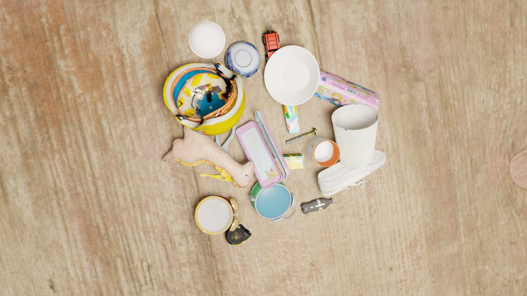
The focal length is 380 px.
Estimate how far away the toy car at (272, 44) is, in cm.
114.3
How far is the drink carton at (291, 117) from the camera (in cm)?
118.1
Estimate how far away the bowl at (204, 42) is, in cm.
112.5
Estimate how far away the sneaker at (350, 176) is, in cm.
121.4
